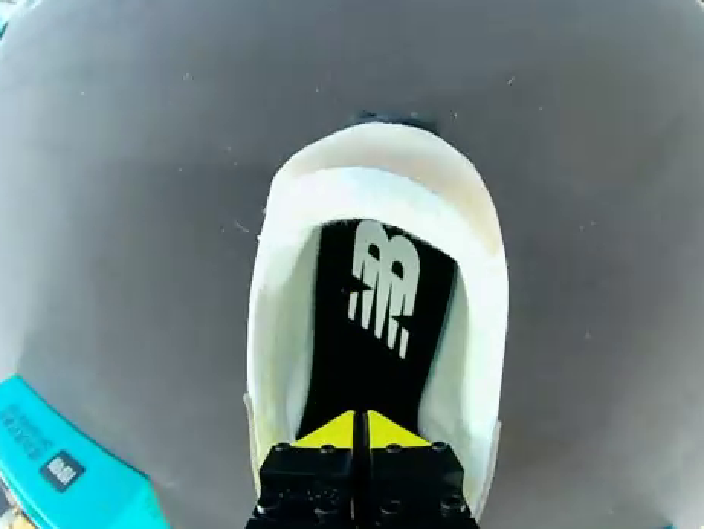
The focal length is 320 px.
Quick one: the surface at [622, 254] or the surface at [229, 451], which is farther out from the camera?
1. the surface at [229, 451]
2. the surface at [622, 254]
1

Quick one: the surface at [565, 191] or the surface at [231, 129], which is farther out from the camera?
1. the surface at [231, 129]
2. the surface at [565, 191]
1

Quick one: the surface at [584, 150] or the surface at [225, 482], which is farther out from the camera?
1. the surface at [584, 150]
2. the surface at [225, 482]
2

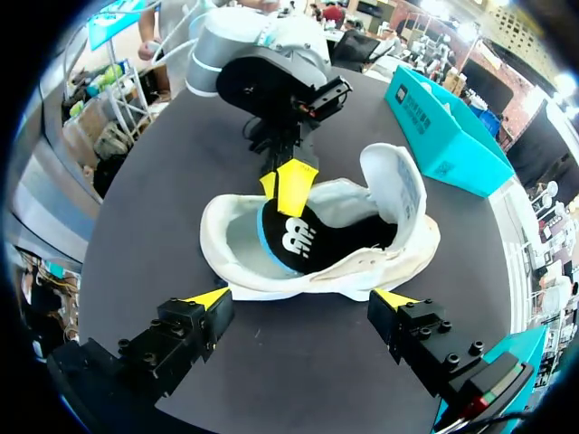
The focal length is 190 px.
Quick one: the surface at [210, 134] or the surface at [295, 227], which is farther out from the camera?
1. the surface at [210, 134]
2. the surface at [295, 227]
1

Quick one: the surface at [277, 128] or the surface at [204, 242], which is farther out from the camera?
1. the surface at [204, 242]
2. the surface at [277, 128]
2

Quick one: the surface at [316, 193] or the surface at [173, 199], which is farther out from the camera?
1. the surface at [173, 199]
2. the surface at [316, 193]
1

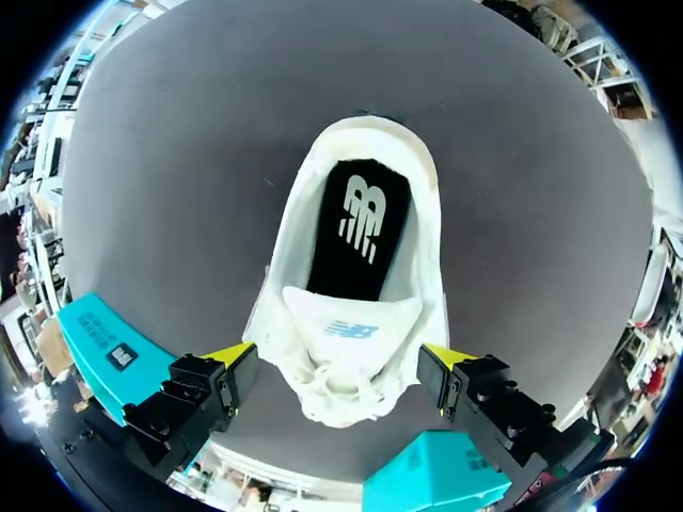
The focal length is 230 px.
Quick one: the surface at [196, 360] or the surface at [450, 232], which is farther out from the camera?
1. the surface at [450, 232]
2. the surface at [196, 360]
1

Quick one: the surface at [249, 408] or the surface at [231, 272], which is farther out from the camera?
1. the surface at [231, 272]
2. the surface at [249, 408]
2

